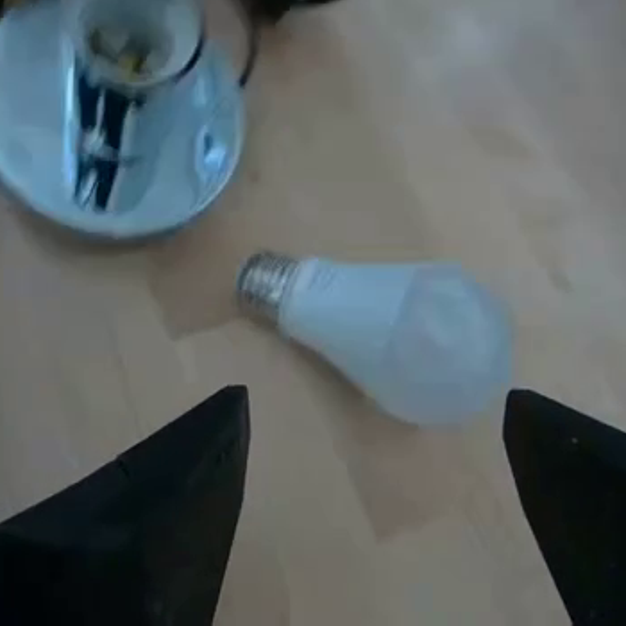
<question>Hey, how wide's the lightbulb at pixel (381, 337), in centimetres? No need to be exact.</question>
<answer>5 cm</answer>
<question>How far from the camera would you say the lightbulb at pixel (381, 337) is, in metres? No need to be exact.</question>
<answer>0.20 m</answer>
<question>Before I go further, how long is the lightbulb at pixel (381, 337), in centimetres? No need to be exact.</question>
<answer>8 cm</answer>
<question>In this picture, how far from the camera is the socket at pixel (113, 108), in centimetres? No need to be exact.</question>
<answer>21 cm</answer>
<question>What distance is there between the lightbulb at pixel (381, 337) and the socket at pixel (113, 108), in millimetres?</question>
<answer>127 mm</answer>
